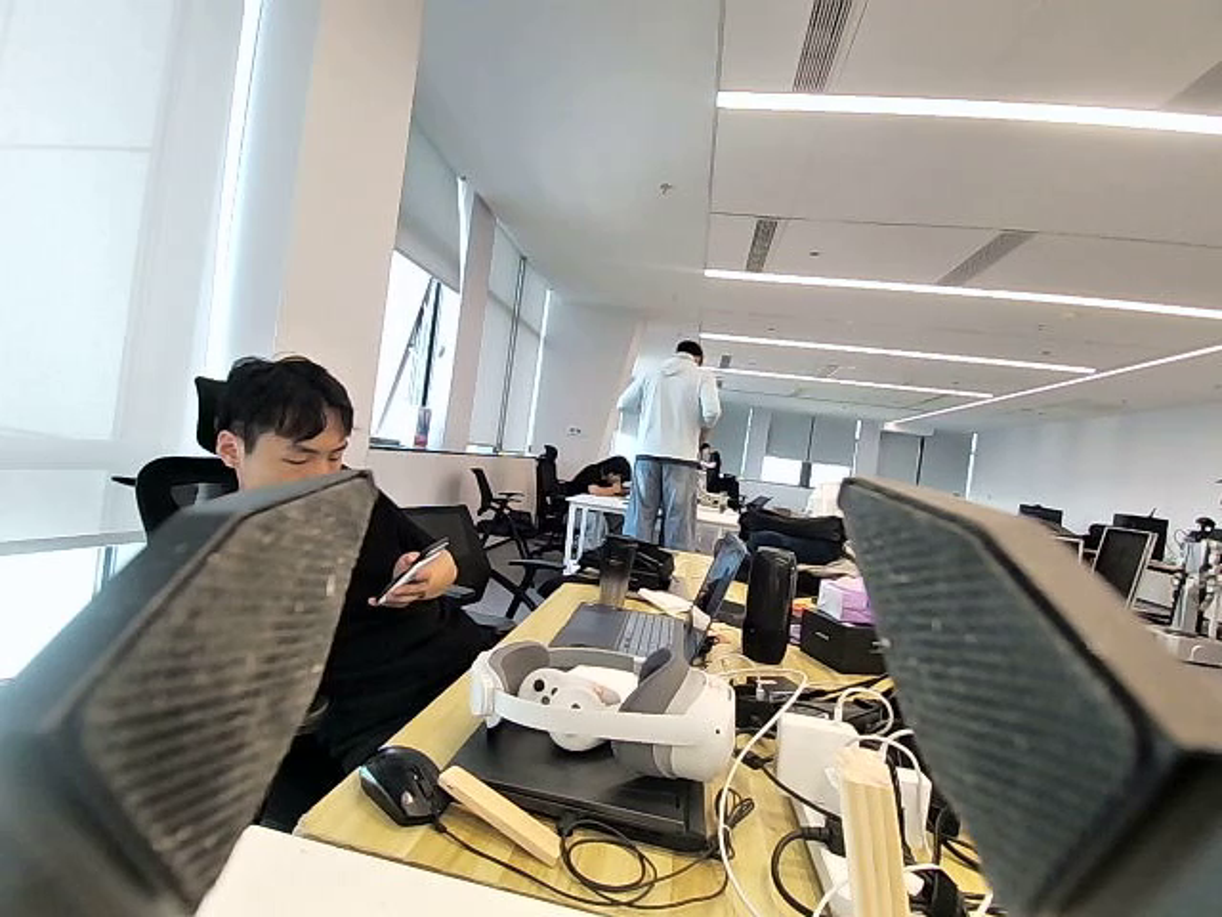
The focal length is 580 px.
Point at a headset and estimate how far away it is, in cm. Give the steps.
Location: (669, 726)
Edge pixels: (473, 691), (733, 720)
Size in pixels = sqrt((733 - 473)**2 + (720 - 691)**2) = 262 px
Real size ~ 27.9 cm
Distance from the camera = focal length * real size / size in pixels = 580 * 27.9 / 262 = 61.8 cm
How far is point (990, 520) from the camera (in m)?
0.066
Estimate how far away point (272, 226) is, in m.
1.367
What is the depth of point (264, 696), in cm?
6.9
